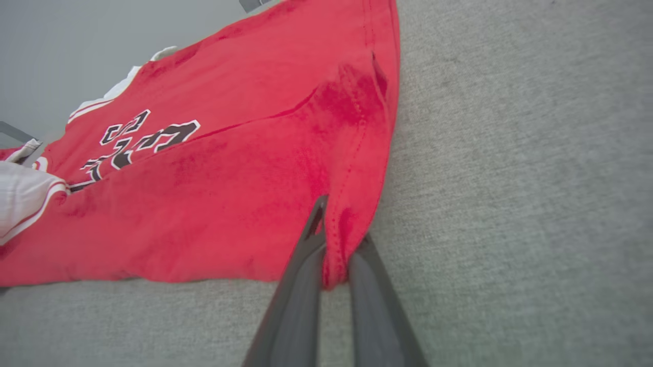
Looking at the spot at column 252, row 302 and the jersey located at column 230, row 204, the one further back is the jersey located at column 230, row 204.
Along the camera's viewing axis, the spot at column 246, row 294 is 11.5 centimetres out.
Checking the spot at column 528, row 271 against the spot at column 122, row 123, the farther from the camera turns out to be the spot at column 122, row 123.
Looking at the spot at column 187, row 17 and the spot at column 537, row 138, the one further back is the spot at column 187, row 17.
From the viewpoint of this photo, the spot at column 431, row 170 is 11.0 centimetres away.
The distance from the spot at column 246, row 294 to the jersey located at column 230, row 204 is 4.8 centimetres.
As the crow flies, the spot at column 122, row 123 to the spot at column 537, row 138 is 31.9 centimetres.
